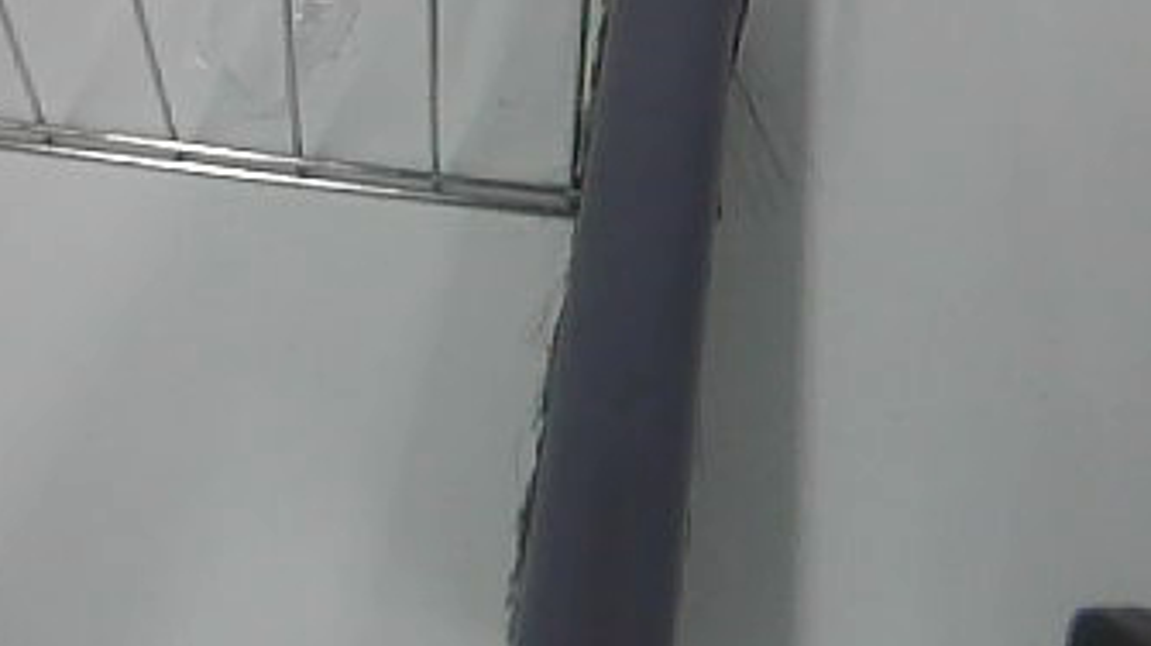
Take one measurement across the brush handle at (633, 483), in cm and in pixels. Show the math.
True size ≈ 3.0 cm
Edges: (534, 473), (687, 489)
Size in the image = √((687 − 534)² + (489 − 473)²) = 154 px
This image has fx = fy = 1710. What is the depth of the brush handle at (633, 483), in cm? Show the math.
Distance from the camera = focal length × true size / size in the image = 1710 × 3.0 / 154 = 33.3 cm
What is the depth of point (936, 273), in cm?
46.4
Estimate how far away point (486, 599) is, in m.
0.424
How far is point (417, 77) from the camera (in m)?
0.496
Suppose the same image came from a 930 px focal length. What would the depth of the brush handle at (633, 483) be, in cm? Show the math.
Distance from the camera = focal length × true size / size in the image = 930 × 3.0 / 154 = 18.1 cm
